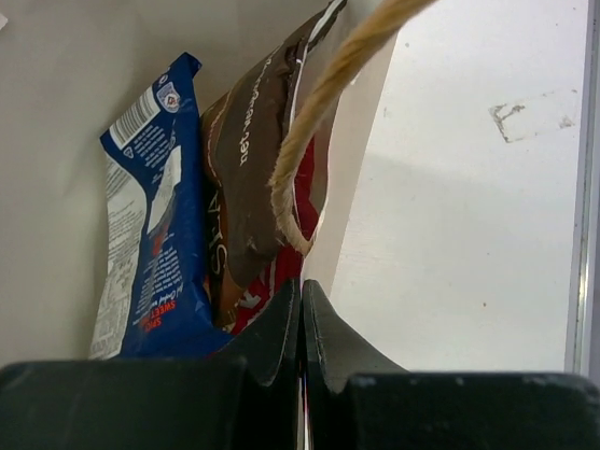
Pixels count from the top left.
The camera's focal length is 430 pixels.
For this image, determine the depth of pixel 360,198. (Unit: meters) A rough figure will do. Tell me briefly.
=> The estimated depth of pixel 360,198 from the camera is 0.44 m.
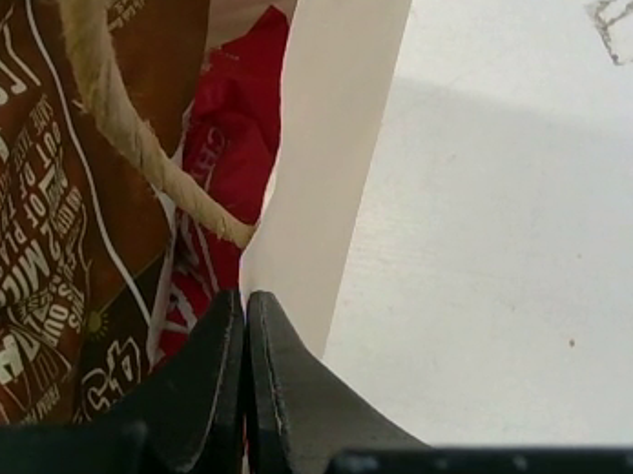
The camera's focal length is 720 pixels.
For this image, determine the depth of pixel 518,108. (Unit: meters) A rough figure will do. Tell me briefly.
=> The estimated depth of pixel 518,108 from the camera is 0.46 m.
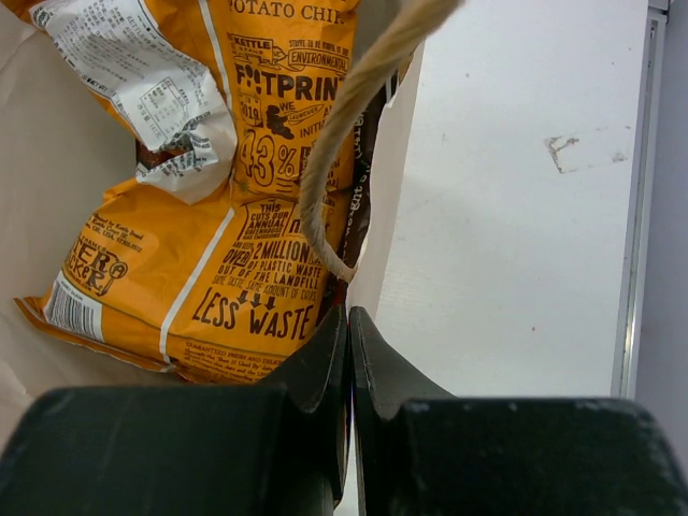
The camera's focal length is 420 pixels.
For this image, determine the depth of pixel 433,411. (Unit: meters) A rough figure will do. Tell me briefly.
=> The estimated depth of pixel 433,411 from the camera is 0.03 m.
